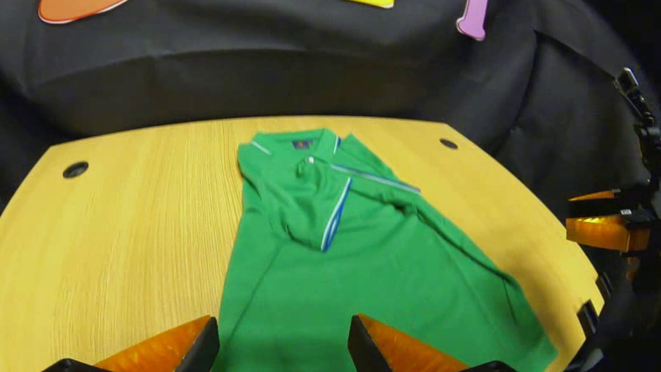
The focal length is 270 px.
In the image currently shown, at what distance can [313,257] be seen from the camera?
0.866 ft

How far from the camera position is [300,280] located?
238 millimetres

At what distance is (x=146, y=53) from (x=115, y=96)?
0.119 m

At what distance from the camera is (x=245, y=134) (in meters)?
0.494

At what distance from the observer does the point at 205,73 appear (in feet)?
1.477

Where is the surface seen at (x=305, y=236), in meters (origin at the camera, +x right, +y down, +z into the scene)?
(-0.026, 0.060, 0.279)

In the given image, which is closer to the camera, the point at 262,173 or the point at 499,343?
the point at 499,343

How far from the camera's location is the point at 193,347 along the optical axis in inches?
3.44

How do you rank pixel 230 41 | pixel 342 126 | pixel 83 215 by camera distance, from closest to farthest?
pixel 83 215, pixel 230 41, pixel 342 126

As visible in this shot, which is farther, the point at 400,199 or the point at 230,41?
the point at 230,41

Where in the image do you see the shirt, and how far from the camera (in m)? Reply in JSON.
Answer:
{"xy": [341, 287], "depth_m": 0.240}

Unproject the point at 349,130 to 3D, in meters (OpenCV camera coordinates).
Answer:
(0.043, -0.136, 0.573)

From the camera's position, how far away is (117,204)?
0.903 feet

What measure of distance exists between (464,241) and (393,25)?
0.543 m

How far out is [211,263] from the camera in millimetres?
240

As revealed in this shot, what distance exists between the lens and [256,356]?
0.546 ft

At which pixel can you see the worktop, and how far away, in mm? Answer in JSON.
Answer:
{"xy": [114, 245], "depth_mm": 224}

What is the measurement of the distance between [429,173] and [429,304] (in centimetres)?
29.7

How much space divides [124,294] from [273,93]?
50.6 centimetres
